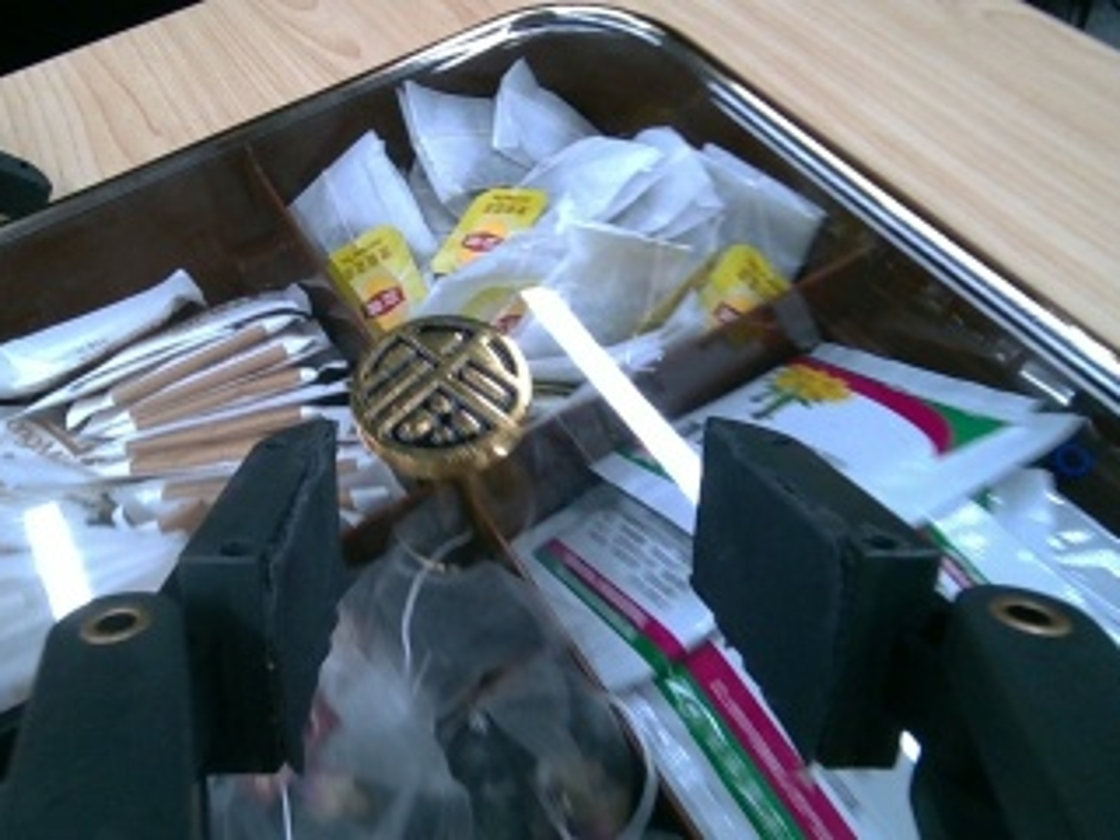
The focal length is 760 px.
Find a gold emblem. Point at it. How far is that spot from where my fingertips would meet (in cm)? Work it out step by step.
Where the fingertips would meet: pixel (514, 464), depth ≈ 11.2 cm
Gold emblem: pixel (442, 383), depth ≈ 13.7 cm
Forward = object depth - fingertip depth = 13.7 - 11.2 = 2.5 cm
Right of the fingertips ≈ -1.1 cm
Down from the fingertips ≈ -1.3 cm
Distance = √(forward² + right² + down²) = √(2.5² + (-1.1)² + (-1.3)²) = 3.0 cm
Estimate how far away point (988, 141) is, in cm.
27.8
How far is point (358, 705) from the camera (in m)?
0.134
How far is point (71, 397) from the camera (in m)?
0.202
